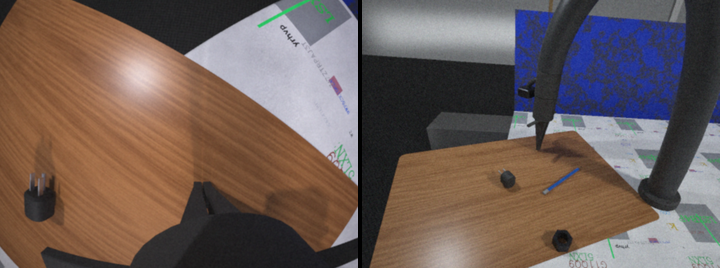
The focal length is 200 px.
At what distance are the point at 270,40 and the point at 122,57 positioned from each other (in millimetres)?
135

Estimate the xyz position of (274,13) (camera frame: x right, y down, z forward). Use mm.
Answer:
(91, -118, 148)

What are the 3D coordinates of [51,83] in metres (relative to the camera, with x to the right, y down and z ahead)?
(-0.134, -0.052, 0.171)

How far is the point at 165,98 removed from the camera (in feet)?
0.525

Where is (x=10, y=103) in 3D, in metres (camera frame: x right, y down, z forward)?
(-0.211, -0.037, 0.179)

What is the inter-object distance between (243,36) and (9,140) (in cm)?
28.6

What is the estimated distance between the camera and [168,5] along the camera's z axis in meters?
0.967

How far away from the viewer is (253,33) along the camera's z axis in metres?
0.151

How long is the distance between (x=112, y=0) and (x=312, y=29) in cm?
126.9

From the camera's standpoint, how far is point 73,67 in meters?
0.168

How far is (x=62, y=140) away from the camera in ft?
0.561

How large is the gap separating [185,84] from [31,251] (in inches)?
11.63

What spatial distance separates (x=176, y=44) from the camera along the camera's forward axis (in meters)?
0.968

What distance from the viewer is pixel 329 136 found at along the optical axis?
0.146 m

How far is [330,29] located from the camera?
0.465 feet

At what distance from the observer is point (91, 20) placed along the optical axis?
166 mm

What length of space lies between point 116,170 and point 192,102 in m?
0.088
